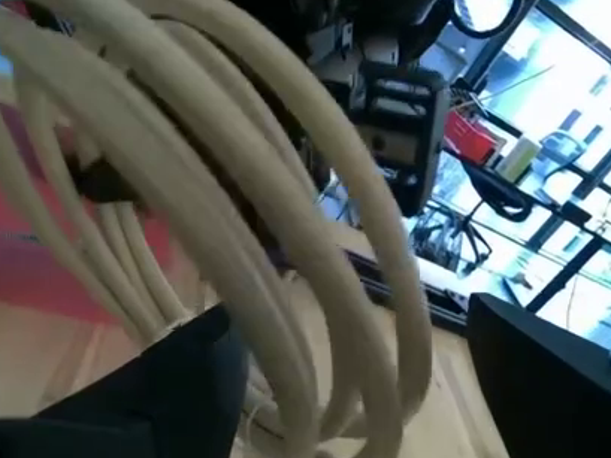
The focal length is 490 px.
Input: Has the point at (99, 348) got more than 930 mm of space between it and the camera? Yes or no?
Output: no
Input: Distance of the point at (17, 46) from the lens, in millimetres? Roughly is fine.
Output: 77 mm
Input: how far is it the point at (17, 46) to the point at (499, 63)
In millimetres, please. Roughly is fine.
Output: 3875 mm
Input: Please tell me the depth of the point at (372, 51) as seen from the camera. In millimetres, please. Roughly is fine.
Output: 264 mm
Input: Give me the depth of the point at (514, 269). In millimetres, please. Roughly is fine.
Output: 3739 mm
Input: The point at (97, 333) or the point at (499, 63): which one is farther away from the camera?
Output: the point at (499, 63)
